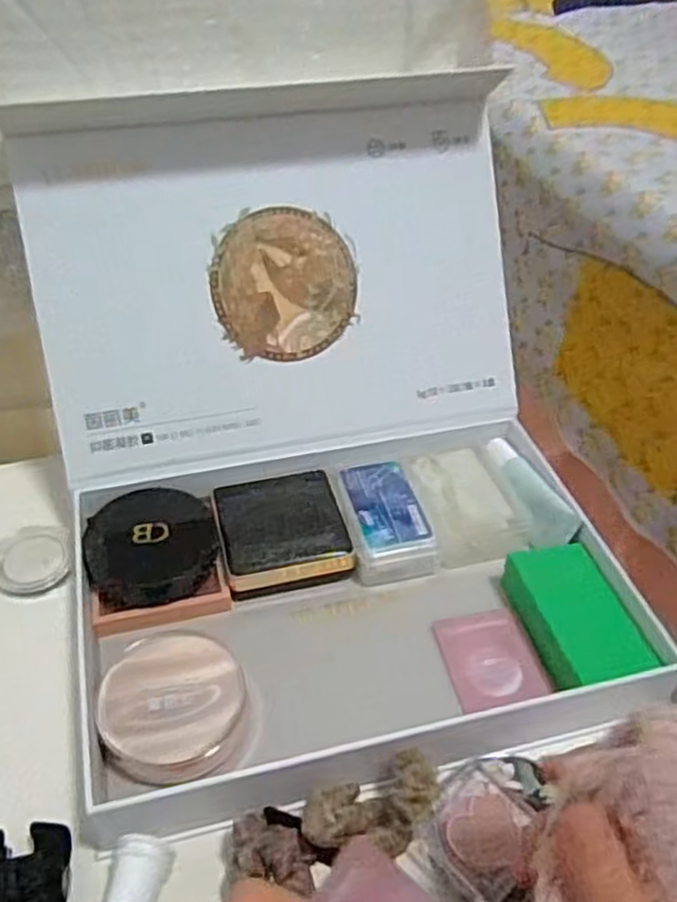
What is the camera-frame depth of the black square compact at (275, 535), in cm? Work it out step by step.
Edges: (220, 545), (345, 521)
True span across the view ≈ 7.7 cm
Apparent span = √((345 − 220)² + (545 − 521)²) = 127 px
Focal length ≈ 770 px
Distance from the camera = focal length × true span / apparent span = 770 × 7.7 / 127 = 46.7 cm
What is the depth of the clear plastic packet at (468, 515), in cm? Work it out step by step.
Edges: (451, 450), (491, 561)
True span across the view ≈ 7.4 cm
Apparent span = √((491 − 451)² + (561 − 450)²) = 118 px
Distance from the camera = focal length × true span / apparent span = 770 × 7.4 / 118 = 48.3 cm
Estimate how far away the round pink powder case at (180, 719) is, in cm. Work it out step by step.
Edges: (171, 631), (171, 785)
True span across the view ≈ 7.5 cm
Apparent span = 785 − 631 = 154 px
Distance from the camera = focal length × true span / apparent span = 770 × 7.5 / 154 = 37.5 cm
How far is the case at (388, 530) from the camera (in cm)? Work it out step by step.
Edges: (376, 462), (402, 580)
True span across the view ≈ 7.3 cm
Apparent span = √((402 − 376)² + (580 − 462)²) = 121 px
Distance from the camera = focal length × true span / apparent span = 770 × 7.3 / 121 = 46.5 cm
